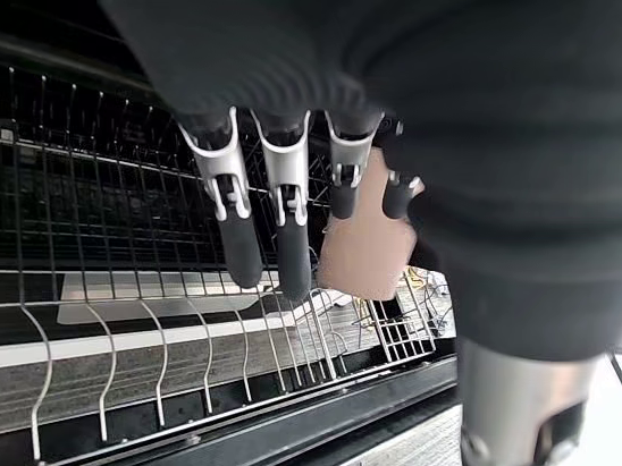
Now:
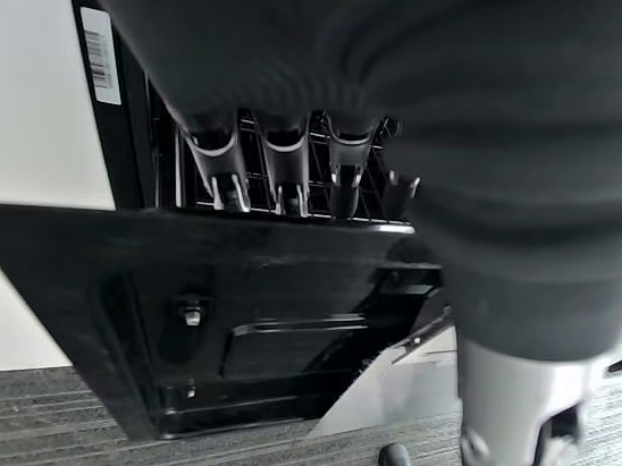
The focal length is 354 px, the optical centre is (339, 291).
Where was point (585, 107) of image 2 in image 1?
on the gripper
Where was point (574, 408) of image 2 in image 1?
on the gripper
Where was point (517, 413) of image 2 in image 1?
on the gripper
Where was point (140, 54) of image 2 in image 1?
on the gripper
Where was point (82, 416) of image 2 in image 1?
out of view
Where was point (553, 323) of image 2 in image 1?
on the gripper
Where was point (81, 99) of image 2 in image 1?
out of view
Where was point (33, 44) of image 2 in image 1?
out of view
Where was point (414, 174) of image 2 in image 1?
on the gripper
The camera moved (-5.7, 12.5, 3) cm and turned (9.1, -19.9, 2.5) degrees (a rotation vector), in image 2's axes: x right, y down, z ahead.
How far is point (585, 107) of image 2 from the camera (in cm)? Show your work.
Match in image 1: it moves with the camera, so can't triangulate
Depth ~ 4.4 cm
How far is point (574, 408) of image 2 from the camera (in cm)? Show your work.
Match in image 1: it moves with the camera, so can't triangulate
Depth ~ 7.9 cm
